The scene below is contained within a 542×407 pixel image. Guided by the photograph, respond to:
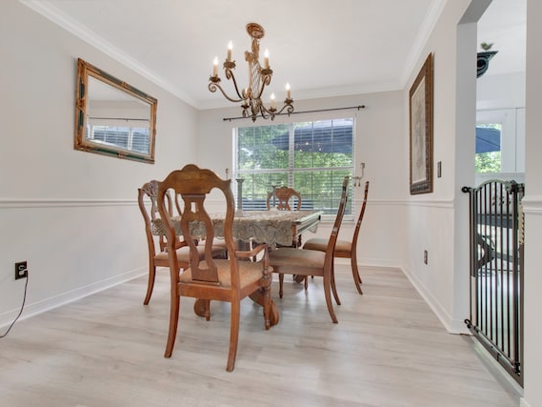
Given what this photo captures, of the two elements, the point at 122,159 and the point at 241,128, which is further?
the point at 241,128

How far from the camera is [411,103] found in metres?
3.08

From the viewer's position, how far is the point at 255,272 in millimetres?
1684

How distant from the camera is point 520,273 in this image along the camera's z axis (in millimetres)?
1219

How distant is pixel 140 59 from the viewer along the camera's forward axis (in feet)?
9.64

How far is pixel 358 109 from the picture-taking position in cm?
371

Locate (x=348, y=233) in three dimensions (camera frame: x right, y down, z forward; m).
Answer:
(1.03, 0.40, 3.79)

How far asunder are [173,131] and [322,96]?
6.84 feet

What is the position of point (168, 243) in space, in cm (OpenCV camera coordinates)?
(-57, 22, 150)

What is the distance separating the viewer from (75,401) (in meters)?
1.15

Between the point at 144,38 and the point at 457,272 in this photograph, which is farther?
the point at 144,38

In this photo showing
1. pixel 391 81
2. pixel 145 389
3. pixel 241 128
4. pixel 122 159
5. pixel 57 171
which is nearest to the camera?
pixel 145 389

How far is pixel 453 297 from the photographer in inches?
73.2

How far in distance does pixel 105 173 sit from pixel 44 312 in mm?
1278

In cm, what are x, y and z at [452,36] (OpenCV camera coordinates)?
(121, -111, 190)

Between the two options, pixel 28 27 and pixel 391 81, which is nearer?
pixel 28 27

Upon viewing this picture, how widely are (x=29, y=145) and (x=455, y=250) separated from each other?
308cm

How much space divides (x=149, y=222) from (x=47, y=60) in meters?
1.49

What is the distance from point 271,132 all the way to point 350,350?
319 cm

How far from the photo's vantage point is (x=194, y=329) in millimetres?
1829

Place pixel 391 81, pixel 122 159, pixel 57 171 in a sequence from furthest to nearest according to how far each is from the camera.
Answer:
pixel 391 81
pixel 122 159
pixel 57 171

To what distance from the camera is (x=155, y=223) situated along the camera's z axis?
6.07ft

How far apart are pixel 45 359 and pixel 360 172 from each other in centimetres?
354
